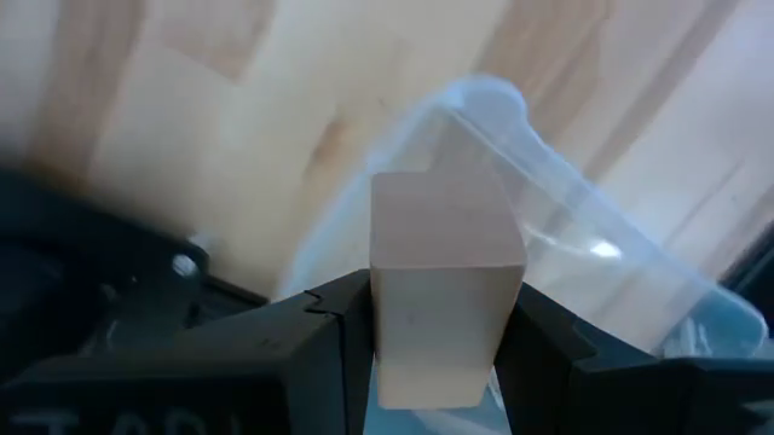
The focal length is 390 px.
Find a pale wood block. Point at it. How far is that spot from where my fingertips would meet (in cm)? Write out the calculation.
Where the fingertips would meet: pixel (427, 289), depth: about 11.0 cm
Pale wood block: pixel (448, 243), depth: about 7.5 cm
Ahead = object depth - fingertip depth = 7.5 - 11.0 = -3.5 cm
Right of the fingertips: about 0.1 cm
Down from the fingertips: about -1.5 cm
Total distance = sqrt(ahead^2 + right^2 + down^2) = sqrt((-3.5)^2 + 0.1^2 + (-1.5)^2) = 3.8 cm
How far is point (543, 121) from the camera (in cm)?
20.7
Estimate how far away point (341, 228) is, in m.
0.214
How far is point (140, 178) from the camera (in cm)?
18.9
